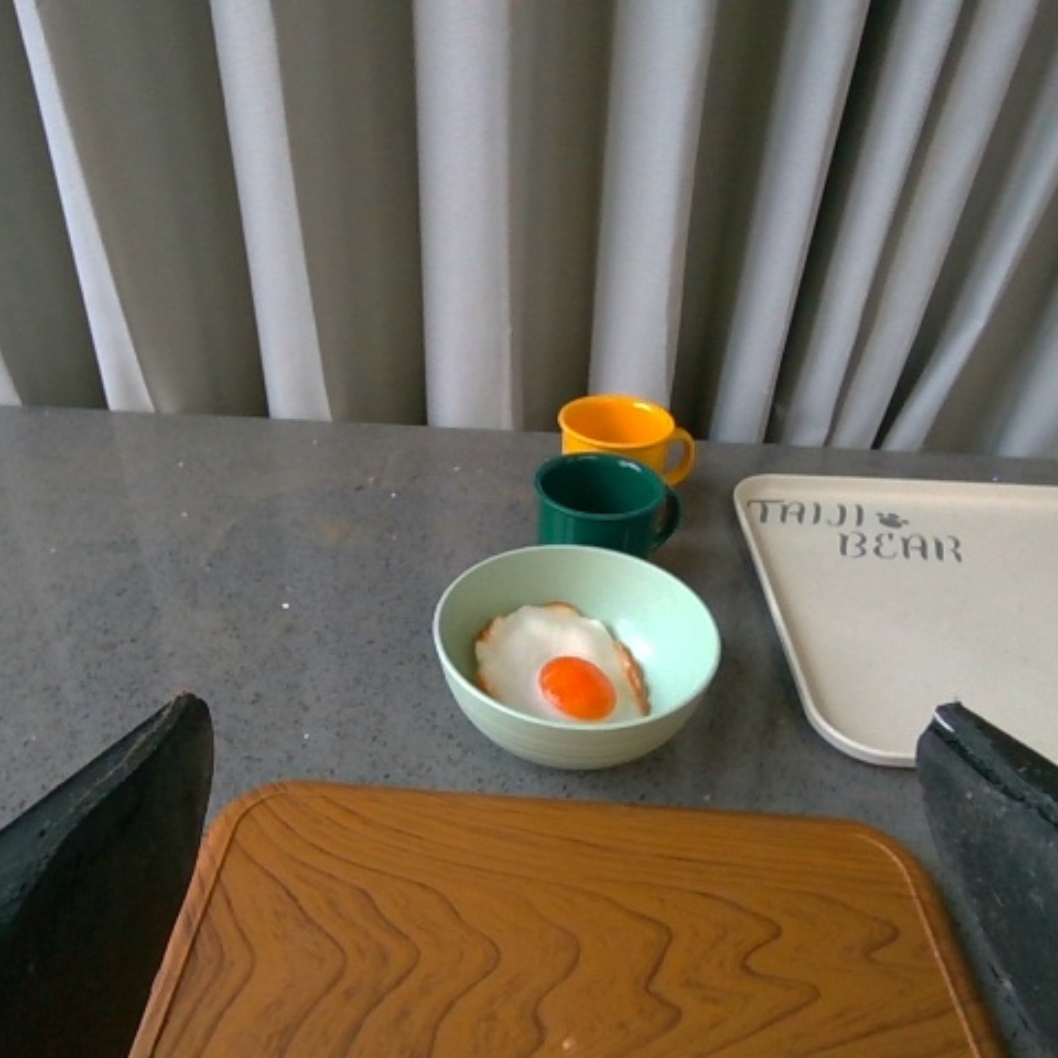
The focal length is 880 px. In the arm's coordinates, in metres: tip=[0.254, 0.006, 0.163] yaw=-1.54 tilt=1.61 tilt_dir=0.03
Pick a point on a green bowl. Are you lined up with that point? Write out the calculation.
Green bowl: at (664, 622)
Spot straight below the gripper: below the picture
Error right in the picture ≈ 0.087 m
Error up in the picture ≈ 0.282 m
Picture right, in the arm's axes = (cos(yaw), sin(yaw)) = (cos(-1.54), sin(-1.54)) = (0.031, -1.000)
Picture up, in the arm's axes = (-sin(yaw), cos(yaw)) = (1.000, 0.031)
Move = error right × picture right + error up × picture up = 0.087 × (0.031, -1.000) + 0.282 × (1.000, 0.031) = (0.285, -0.078) m
Target = tip + move = (0.254, 0.006) + (0.285, -0.078) = (0.539, -0.072) m
Length of the move = √(0.285² + (-0.078)²) = 0.295 m
Lined up (within 0.02 m)? 0.295 ≥ 0.02, so no
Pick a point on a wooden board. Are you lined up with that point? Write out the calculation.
Wooden board: at (360, 920)
Spot straight below the gripper: below the picture
Error right in the picture ≈ -0.047 m
Error up in the picture ≈ 0.141 m
Picture right, in the arm's axes = (cos(yaw), sin(yaw)) = (cos(-1.54), sin(-1.54)) = (0.031, -1.000)
Picture up, in the arm's axes = (-sin(yaw), cos(yaw)) = (1.000, 0.031)
Move = error right × picture right + error up × picture up = -0.047 × (0.031, -1.000) + 0.141 × (1.000, 0.031) = (0.140, 0.051) m
Target = tip + move = (0.254, 0.006) + (0.140, 0.051) = (0.394, 0.057) m
Length of the move = √(0.140² + 0.051²) = 0.149 m
Lined up (within 0.02 m)? 0.149 ≥ 0.02, so no
